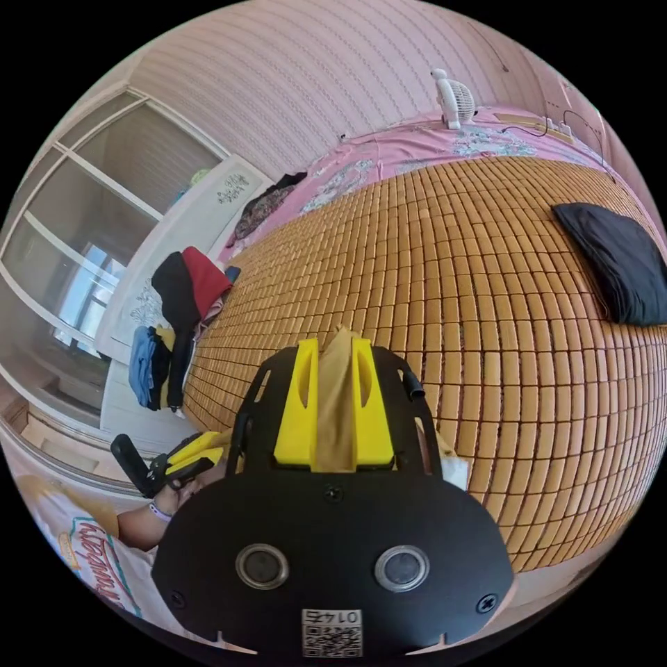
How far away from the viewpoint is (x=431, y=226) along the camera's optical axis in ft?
0.936

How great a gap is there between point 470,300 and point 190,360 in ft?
2.959

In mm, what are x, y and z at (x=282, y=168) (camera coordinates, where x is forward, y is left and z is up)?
(1252, 445, 1471)

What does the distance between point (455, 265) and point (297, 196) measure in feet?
2.880

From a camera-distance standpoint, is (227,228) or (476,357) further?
(227,228)

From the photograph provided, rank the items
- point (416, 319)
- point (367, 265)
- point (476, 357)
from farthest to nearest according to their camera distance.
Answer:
1. point (367, 265)
2. point (416, 319)
3. point (476, 357)

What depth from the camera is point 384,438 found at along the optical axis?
0.207ft

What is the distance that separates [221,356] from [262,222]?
0.799 metres

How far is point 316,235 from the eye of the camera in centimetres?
49.0

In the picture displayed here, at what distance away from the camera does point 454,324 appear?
0.683ft

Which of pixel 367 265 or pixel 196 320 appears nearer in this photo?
pixel 367 265

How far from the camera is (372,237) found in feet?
1.171

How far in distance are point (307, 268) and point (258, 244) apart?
47.2 cm

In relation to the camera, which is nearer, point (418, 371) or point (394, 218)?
point (418, 371)

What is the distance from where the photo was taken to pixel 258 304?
0.497 m

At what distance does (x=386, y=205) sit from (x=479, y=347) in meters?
0.376

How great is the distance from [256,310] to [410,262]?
39.2 cm

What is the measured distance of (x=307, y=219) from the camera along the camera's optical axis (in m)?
0.588

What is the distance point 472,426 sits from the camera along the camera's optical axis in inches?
6.20

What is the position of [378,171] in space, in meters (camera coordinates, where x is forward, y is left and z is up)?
(0.482, -0.143, 0.543)

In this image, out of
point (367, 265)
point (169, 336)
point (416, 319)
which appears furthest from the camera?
point (169, 336)

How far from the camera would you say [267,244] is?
2.209 feet

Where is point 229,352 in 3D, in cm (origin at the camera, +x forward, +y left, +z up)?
(48.2, 28.3, -3.4)
